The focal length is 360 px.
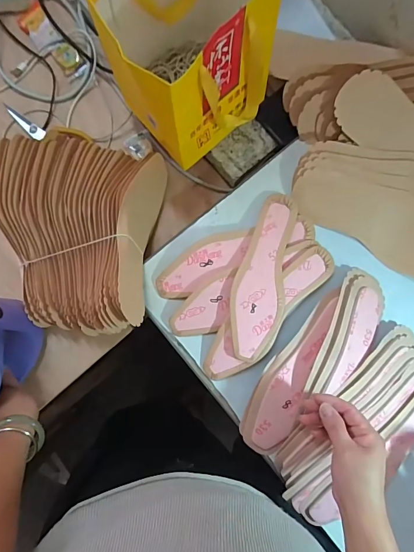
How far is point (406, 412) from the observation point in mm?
482

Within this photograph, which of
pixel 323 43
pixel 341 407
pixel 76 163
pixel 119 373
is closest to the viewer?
pixel 341 407

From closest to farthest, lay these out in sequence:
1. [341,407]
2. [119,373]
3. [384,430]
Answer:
[341,407] < [384,430] < [119,373]

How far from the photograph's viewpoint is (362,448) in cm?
37.6

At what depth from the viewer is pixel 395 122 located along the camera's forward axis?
1.663 ft

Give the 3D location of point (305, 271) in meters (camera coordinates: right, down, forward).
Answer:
(0.143, -0.004, 0.524)

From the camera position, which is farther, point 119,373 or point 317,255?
point 119,373

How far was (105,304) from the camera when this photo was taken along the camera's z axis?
446mm

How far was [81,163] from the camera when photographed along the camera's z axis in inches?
21.24

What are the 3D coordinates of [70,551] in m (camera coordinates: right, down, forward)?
(-0.126, 0.253, 0.299)

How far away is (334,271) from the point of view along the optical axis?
0.533 metres

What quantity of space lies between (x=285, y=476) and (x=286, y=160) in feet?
1.541

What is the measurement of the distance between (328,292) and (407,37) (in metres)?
0.370

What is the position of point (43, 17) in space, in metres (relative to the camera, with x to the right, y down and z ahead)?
(-0.274, -0.424, 0.642)

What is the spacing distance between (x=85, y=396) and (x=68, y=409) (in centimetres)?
6.6

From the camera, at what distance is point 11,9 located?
65.7cm

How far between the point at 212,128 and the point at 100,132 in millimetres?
208

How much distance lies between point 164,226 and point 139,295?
156 mm

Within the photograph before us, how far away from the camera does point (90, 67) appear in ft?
2.077

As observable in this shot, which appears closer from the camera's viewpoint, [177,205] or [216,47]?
[216,47]

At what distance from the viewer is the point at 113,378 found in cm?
121.6

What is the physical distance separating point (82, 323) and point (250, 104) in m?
0.398

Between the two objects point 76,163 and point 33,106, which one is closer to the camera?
point 76,163
